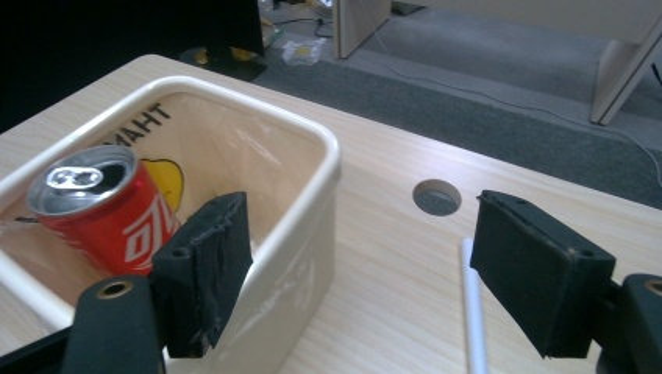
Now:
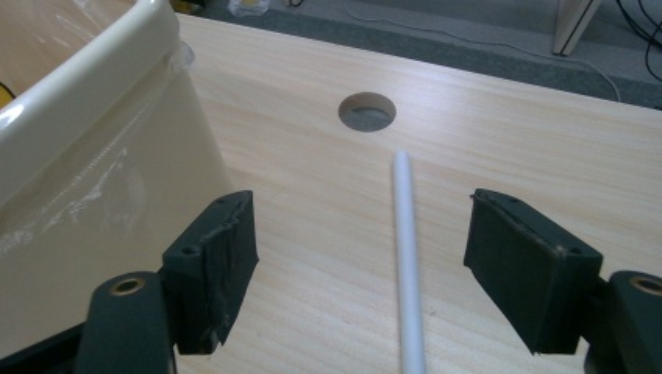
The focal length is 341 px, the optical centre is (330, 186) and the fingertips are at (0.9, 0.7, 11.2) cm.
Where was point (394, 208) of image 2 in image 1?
[463, 286]
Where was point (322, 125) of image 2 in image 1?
[399, 205]
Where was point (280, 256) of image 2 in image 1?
[370, 318]
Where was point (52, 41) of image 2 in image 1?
[223, 141]
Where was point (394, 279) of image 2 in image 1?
[464, 349]
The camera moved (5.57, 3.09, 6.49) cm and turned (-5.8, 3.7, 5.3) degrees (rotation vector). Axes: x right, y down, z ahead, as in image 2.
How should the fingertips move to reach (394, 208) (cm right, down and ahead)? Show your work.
Same point in image 1: (463, 286)
Lens distortion: small
Corrected for the turn = (463, 286) rotated by (5.8, -3.7, -5.3) degrees = (442, 237)
Disparity in x = 442 - 394 = 48 px
Pixels from centre = 442 - 330 = 112 px
Depth = (focal length * move right - pixels from centre * move ahead) / disparity = (341 * 5.57 - 112 * 6.49) / 48 = (1899.37 - 726.88) / 48 = 1172.49 / 48 = 24.4 cm
Right of the camera = (x - centre x) * depth / focal length = (394 - 330) * 24.4 / 341 = 4.6 cm
Down from the camera = (y - centre y) * depth / focal length = (208 - 186) * 24.4 / 341 = 1.6 cm
From the fingertips = (right, down, depth) - fingertips = (4.6, 1.6, 24.4) - (0.9, 0.7, 11.2) = (3.7, 0.9, 13.2) cm
Between the fingers? no
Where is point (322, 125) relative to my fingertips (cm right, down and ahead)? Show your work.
Same point in image 1: (399, 205)
Lens distortion: small
Corrected for the turn = (399, 205) rotated by (5.8, -3.7, -5.3) degrees = (376, 165)
Disparity in x = 376 - 322 = 54 px
Pixels from centre = 376 - 330 = 46 px
Depth = (focal length * move right - pixels from centre * move ahead) / disparity = (341 * 5.57 - 46 * 6.49) / 54 = (1899.37 - 298.54) / 54 = 1600.83 / 54 = 29.6 cm
Right of the camera = (x - centre x) * depth / focal length = (322 - 330) * 29.6 / 341 = -0.7 cm
Down from the camera = (y - centre y) * depth / focal length = (125 - 186) * 29.6 / 341 = -5.3 cm
From the fingertips = (right, down, depth) - fingertips = (-0.7, -5.3, 29.6) - (0.9, 0.7, 11.2) = (-1.6, -6.0, 18.4) cm
Between the fingers? no
